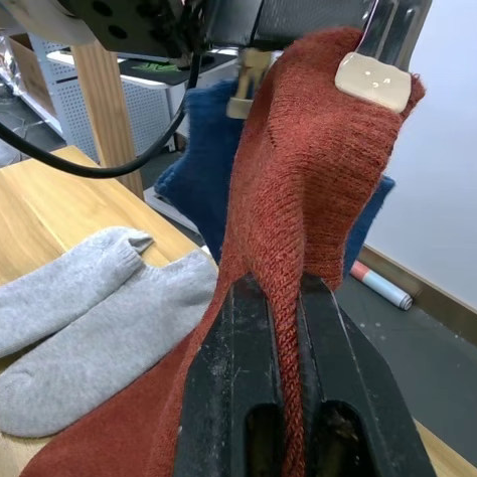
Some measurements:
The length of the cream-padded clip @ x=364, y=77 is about 2 cm.
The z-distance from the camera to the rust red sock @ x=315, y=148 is 10 cm.
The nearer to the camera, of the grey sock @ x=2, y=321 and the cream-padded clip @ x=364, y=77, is the cream-padded clip.
